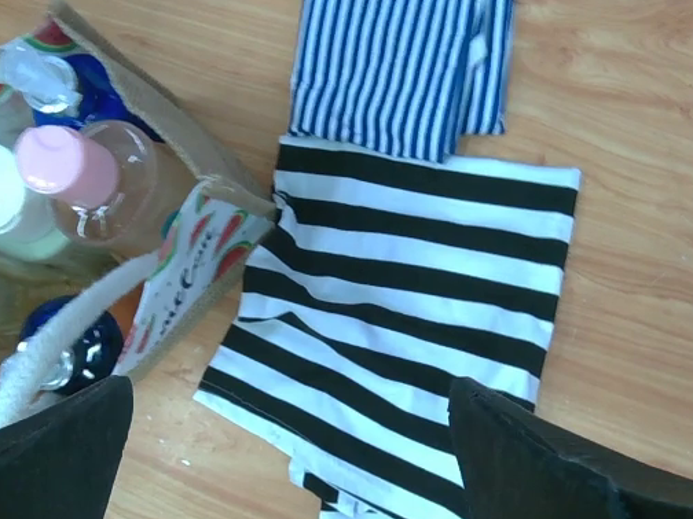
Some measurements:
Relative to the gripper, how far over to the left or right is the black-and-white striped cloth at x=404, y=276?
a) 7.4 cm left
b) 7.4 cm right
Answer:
b
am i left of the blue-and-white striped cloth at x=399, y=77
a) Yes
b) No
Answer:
a
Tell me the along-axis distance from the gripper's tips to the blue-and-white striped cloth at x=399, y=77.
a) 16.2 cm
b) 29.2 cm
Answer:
b
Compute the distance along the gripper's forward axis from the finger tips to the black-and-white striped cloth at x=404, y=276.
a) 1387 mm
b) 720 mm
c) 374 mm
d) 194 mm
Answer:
d
